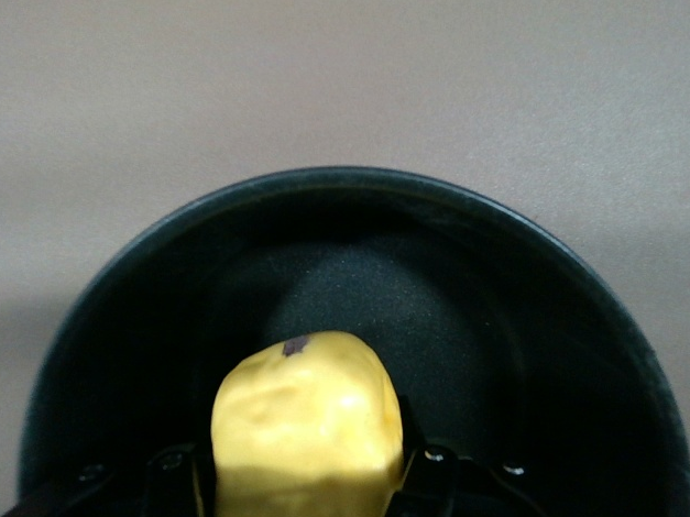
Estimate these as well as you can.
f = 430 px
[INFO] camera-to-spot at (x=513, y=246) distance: 110 mm.
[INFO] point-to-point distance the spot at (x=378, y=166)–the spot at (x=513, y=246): 87 mm.
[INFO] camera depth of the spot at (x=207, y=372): 182 mm.
